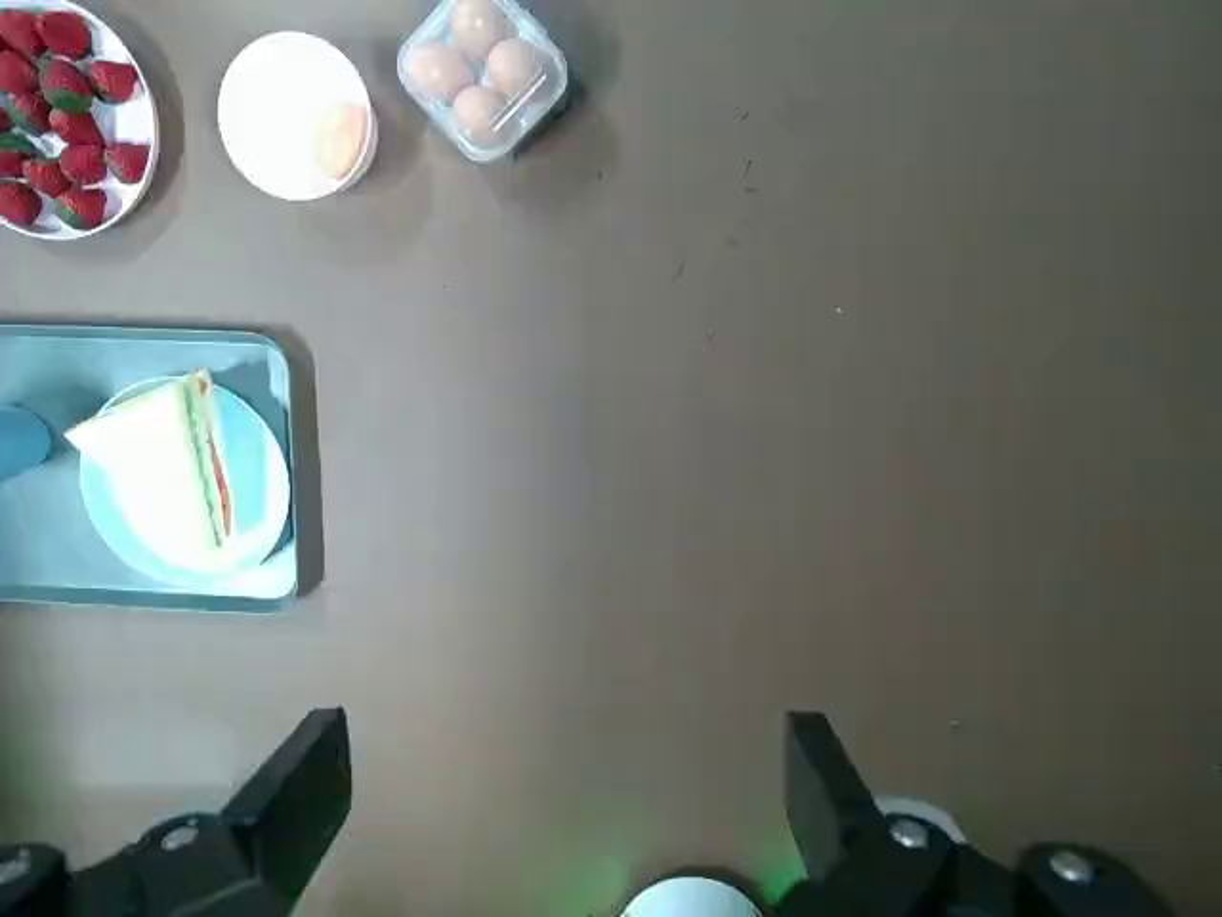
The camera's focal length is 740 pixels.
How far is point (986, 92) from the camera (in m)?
0.556
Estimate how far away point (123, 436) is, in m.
0.574
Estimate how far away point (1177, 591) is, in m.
0.619
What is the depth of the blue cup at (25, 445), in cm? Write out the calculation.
Physical size ≈ 4.9 cm
Endpoints: (25, 411), (25, 469)
Size in pixels = 469 − 411 = 58 px
Depth = focal length × physical size ÷ size in pixels = 740 × 4.9 ÷ 58 = 62.5 cm
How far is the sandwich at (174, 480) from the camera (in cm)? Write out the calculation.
Physical size ≈ 14.0 cm
Endpoints: (133, 398), (210, 551)
Size in pixels = √((210 − 133)² + (551 − 398)²) = 171 px
Depth = focal length × physical size ÷ size in pixels = 740 × 14.0 ÷ 171 = 60.6 cm
